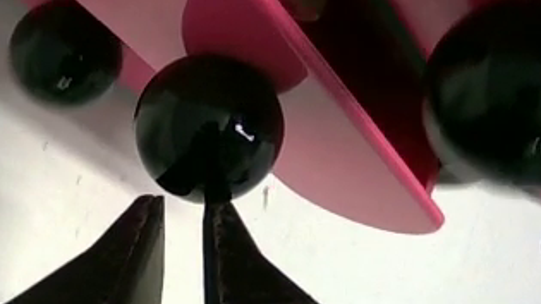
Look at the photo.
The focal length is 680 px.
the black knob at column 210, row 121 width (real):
3.1 cm.
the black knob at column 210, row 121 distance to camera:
13.1 cm.
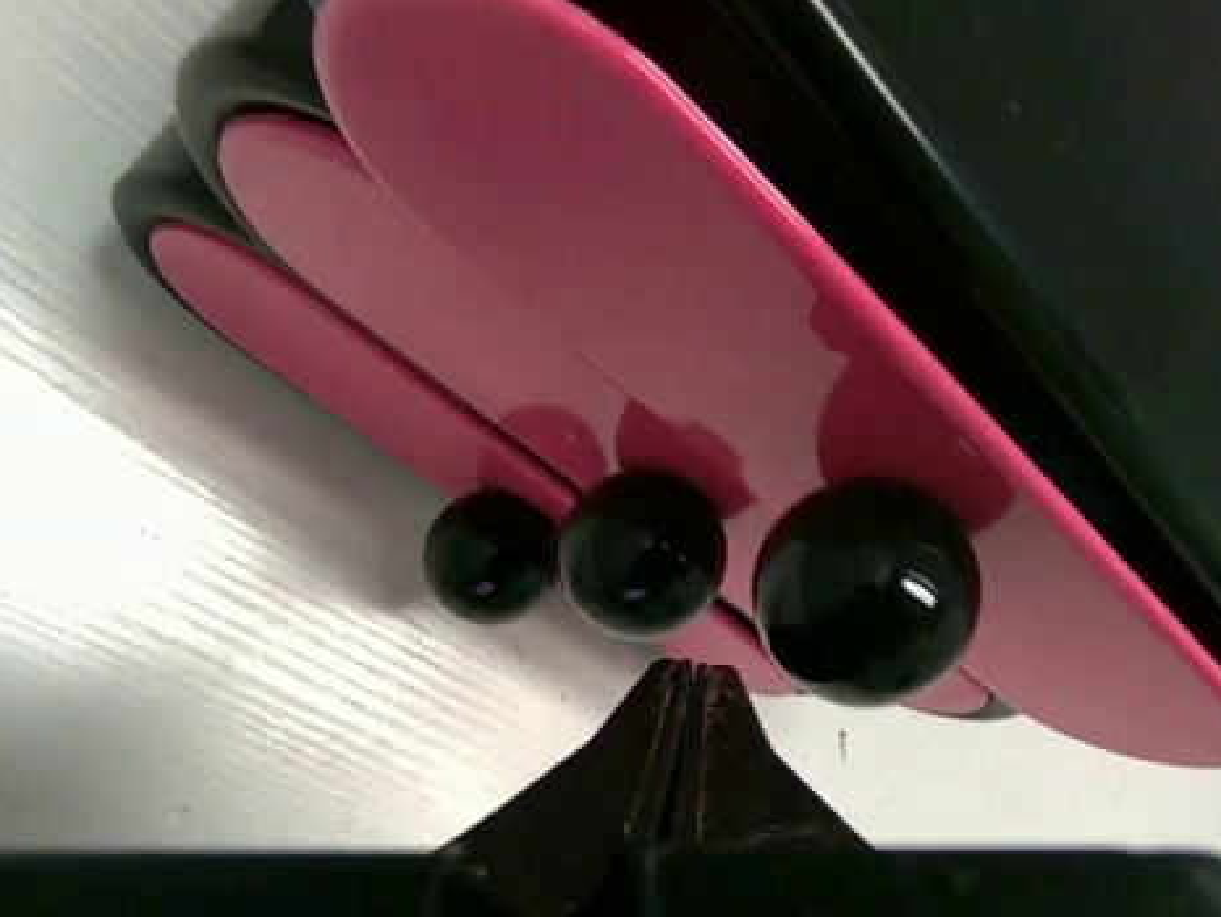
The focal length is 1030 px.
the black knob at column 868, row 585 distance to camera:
12.8 cm.
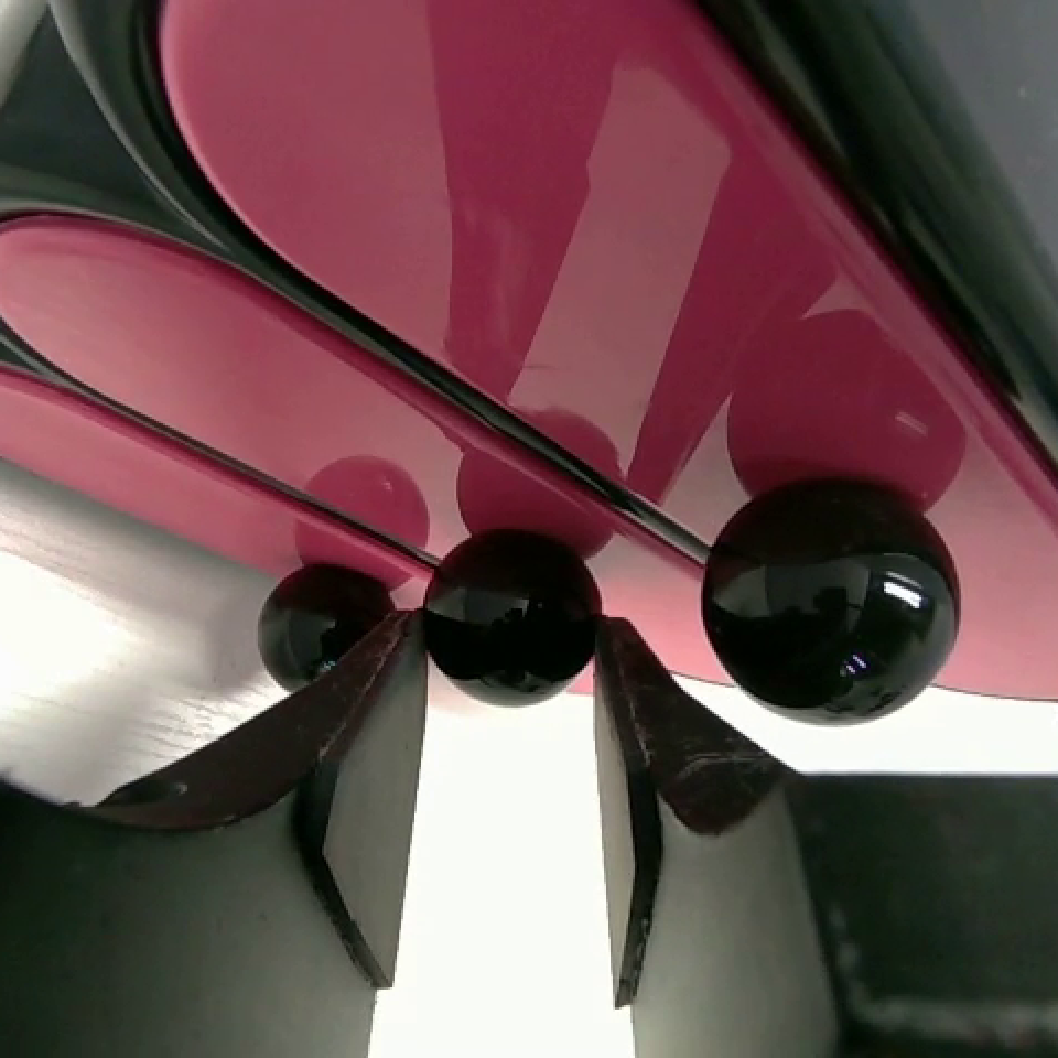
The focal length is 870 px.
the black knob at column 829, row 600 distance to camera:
9.8 cm.
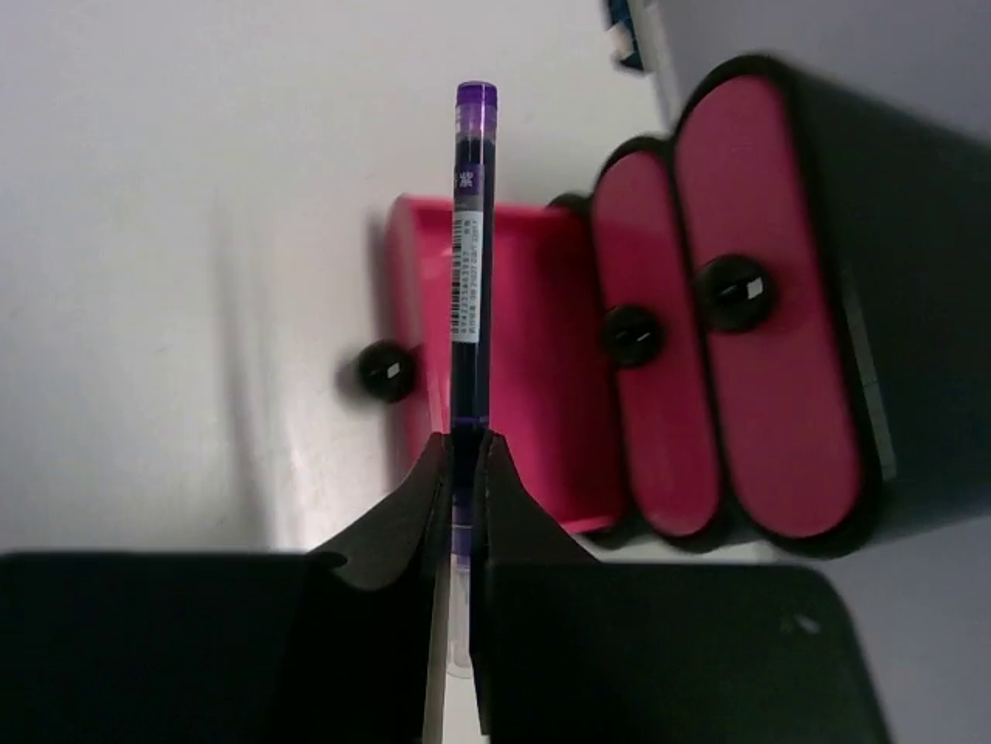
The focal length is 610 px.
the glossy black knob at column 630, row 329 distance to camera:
26.7 cm.
